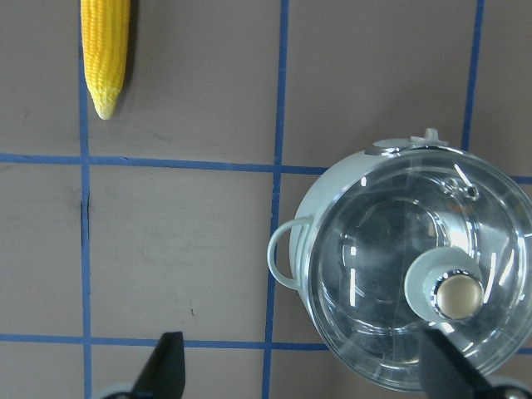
As shown by the wrist cam, the gripper reaches the corn near (104,17) in aim by moving up.
The corn near (104,17) lies ahead of the gripper tips, along the gripper axis, by 11.1 in.
Horizontally, the corn near (104,17) is offset from the gripper to the left.
